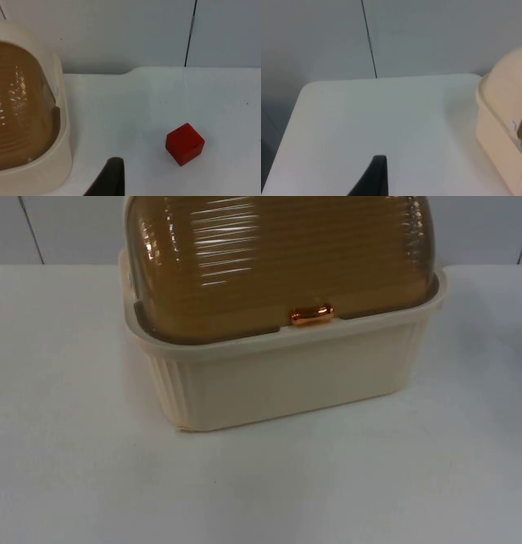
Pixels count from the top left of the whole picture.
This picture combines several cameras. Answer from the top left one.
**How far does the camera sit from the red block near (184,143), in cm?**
Roughly 50.8 centimeters from the viewpoint.

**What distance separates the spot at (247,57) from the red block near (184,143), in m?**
About 0.309 meters, straight-line.

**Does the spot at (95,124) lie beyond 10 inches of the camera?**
Yes

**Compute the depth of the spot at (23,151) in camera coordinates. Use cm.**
Estimated at 40.3 centimeters.

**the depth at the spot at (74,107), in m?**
I'd say 0.643 meters.

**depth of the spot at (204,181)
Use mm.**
The depth is 514 millimeters.

